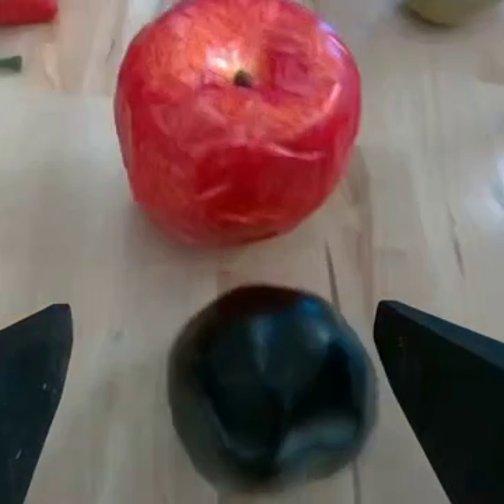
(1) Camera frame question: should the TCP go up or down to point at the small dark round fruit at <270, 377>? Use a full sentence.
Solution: From the wrist cam's viewpoint, getting the tool on the small dark round fruit at <270, 377> means going down.
